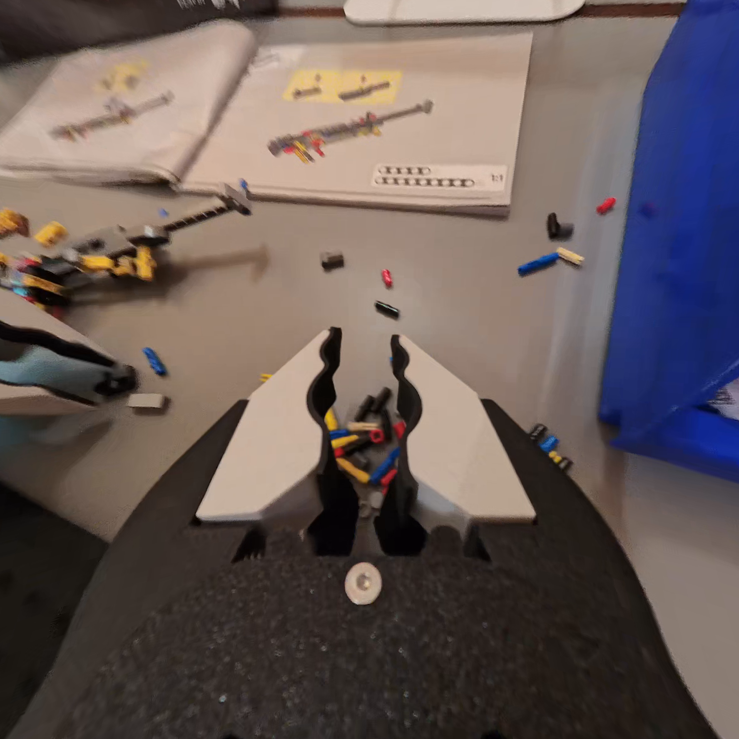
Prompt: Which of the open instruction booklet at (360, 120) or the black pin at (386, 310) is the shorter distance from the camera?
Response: the black pin

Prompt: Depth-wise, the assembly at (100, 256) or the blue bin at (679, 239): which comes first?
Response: the blue bin

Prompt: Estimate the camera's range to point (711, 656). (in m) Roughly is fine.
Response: 0.12 m

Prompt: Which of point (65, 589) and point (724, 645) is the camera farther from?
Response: point (65, 589)

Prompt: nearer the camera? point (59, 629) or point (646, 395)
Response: point (646, 395)

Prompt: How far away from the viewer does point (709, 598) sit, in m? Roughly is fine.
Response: 0.13 m

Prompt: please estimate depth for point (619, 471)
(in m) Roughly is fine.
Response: 0.15 m

